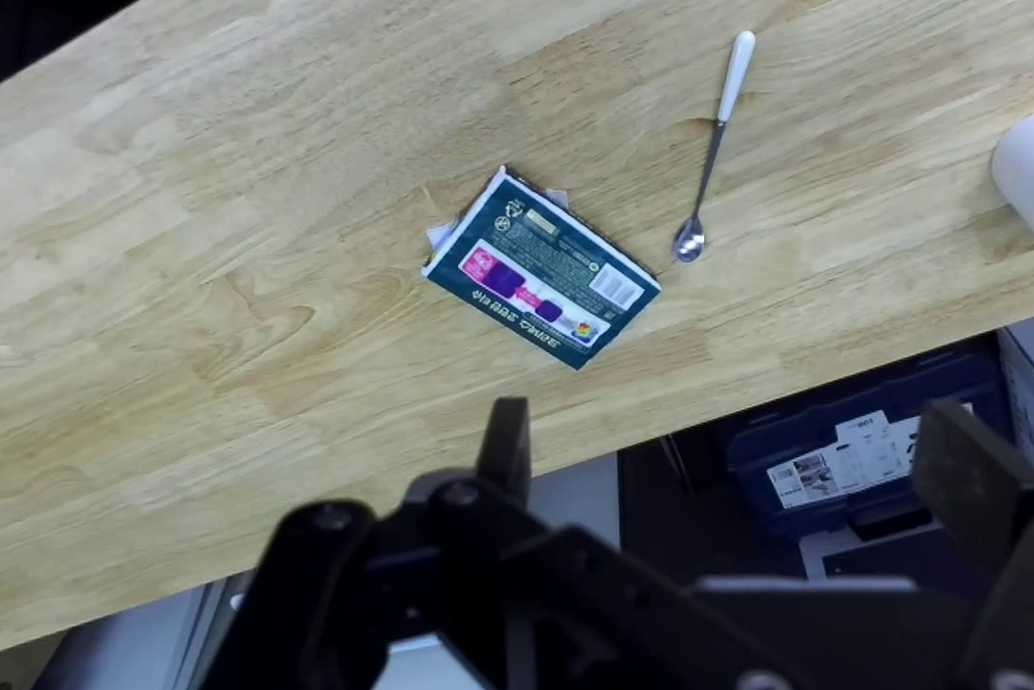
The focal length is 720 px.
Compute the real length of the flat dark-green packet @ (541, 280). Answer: 0.159 m
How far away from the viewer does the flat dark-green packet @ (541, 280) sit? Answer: 0.567 m
